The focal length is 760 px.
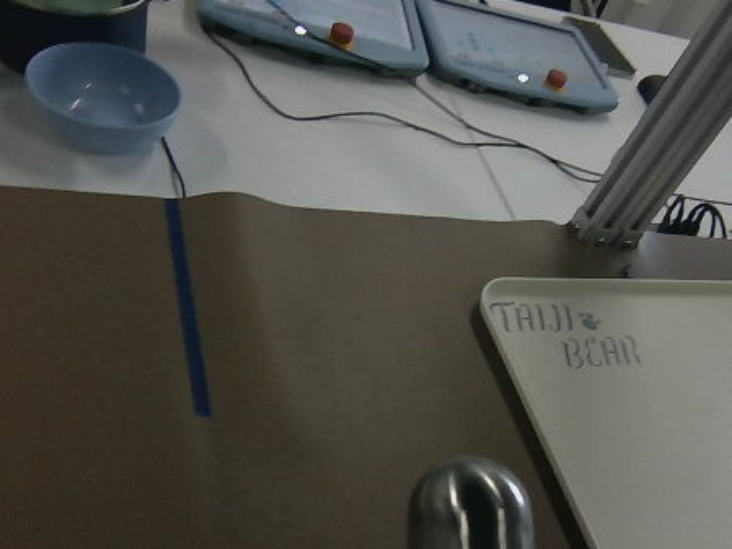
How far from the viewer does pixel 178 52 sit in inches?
35.36

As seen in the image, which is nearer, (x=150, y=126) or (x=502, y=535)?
(x=502, y=535)

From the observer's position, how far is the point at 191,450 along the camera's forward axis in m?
0.441

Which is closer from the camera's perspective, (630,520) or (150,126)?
(630,520)

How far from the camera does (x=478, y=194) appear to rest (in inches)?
35.03

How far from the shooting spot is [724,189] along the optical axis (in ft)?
3.604

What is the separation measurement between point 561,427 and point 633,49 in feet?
3.393

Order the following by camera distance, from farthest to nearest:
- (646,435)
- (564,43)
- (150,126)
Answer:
(564,43), (150,126), (646,435)

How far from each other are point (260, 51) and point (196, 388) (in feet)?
1.954

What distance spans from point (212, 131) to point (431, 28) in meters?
0.422

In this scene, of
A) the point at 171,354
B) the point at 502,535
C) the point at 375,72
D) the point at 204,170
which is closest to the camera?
the point at 502,535

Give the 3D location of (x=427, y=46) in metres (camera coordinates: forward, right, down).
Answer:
(1.070, 0.087, -0.319)

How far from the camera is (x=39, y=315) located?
0.474 metres

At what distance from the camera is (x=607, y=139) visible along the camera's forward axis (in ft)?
3.581

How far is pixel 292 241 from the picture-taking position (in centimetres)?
58.6

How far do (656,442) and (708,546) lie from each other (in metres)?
0.083

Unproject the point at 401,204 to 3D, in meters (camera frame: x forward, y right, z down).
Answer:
(0.833, 0.040, -0.077)

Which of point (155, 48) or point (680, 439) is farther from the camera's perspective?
point (155, 48)

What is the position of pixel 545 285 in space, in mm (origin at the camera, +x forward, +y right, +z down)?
(635, 152, 10)

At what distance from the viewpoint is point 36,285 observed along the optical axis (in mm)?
488

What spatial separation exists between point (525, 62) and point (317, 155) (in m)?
0.433

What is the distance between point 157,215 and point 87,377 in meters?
0.149

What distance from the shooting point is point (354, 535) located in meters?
0.435
